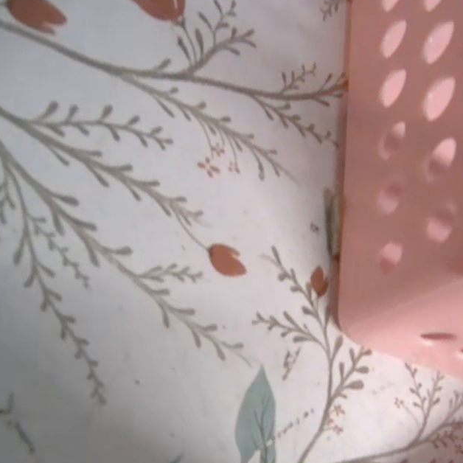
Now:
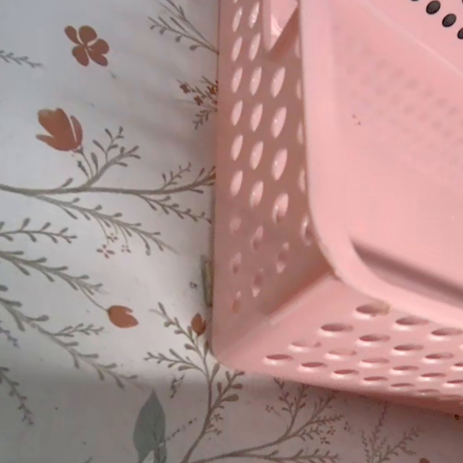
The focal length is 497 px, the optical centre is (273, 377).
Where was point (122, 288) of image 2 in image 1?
[227, 221]
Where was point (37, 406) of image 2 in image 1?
[112, 377]
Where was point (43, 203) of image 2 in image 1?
[131, 87]
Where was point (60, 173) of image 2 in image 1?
[155, 50]
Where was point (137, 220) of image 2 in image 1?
[249, 131]
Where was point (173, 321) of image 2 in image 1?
[289, 274]
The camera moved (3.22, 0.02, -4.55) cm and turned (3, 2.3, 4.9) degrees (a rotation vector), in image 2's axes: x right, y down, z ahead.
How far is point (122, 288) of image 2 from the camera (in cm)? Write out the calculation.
Same point in image 1: (227, 221)
Lens distortion: small, but non-square pixels can throw off triangulation
Depth ~ 16.7 cm
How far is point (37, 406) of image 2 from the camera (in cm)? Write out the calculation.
Same point in image 1: (112, 377)
Lens distortion: small
Without the rotation = (112, 377) rotated by (-3, -2.3, -4.9) degrees = (91, 418)
Parallax in x = 91 - 37 = 54 px
Pixels from centre = 91 - 273 = -182 px
Depth = (focal length * move right - pixels from centre * move ahead) / parallax = (497 * 3.22 - (-182) * (-4.55)) / 54 = (1600.34 - 828.1) / 54 = 772.24 / 54 = 14.3 cm
